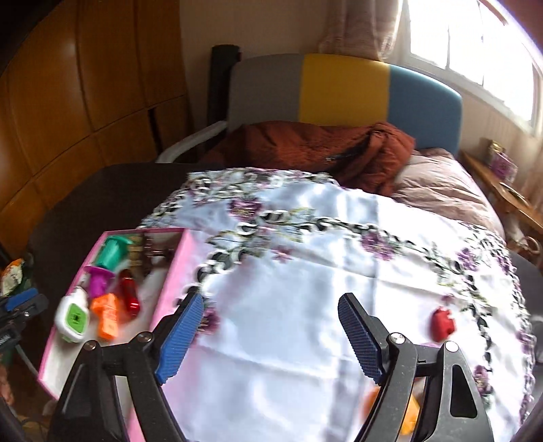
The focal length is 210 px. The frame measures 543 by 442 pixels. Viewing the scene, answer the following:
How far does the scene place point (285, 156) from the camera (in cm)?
58.9

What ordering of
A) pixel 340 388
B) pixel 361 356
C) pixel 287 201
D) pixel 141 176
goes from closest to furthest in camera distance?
pixel 361 356
pixel 340 388
pixel 287 201
pixel 141 176

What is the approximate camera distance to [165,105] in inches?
39.47

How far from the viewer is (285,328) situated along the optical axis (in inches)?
8.21

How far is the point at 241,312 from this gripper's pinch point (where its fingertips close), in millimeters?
111

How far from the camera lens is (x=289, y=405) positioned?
0.487ft

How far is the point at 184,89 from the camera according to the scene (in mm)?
1099

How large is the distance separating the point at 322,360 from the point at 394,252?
0.200m

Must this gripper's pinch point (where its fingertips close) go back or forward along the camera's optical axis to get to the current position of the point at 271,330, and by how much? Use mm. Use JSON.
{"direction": "forward", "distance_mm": 78}

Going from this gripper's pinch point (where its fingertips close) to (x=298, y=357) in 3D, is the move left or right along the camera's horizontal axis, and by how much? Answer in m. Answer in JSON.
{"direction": "right", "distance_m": 0.027}

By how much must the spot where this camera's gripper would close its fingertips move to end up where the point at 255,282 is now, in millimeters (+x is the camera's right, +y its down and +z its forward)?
(-20, 18, 122)

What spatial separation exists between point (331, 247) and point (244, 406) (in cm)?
23.1

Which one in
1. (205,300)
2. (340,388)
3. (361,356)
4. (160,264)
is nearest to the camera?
(361,356)

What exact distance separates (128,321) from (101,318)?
1.46 inches

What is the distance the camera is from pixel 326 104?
720mm

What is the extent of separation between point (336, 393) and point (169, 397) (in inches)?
6.59

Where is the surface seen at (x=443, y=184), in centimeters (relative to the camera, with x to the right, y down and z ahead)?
(48.7, -14.9, 42.3)

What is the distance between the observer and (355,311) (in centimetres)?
9.0

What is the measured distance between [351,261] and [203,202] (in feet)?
0.915

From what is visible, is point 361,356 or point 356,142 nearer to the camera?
point 361,356

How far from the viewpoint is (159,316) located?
0.614 ft

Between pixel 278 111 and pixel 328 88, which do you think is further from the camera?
pixel 278 111

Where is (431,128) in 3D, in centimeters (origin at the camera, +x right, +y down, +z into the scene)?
(67.9, -45.8, 58.7)

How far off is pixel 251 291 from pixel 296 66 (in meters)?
0.934

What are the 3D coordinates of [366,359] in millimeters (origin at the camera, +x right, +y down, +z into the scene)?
(40, 51, 70)

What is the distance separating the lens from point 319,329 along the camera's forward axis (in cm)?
20.7
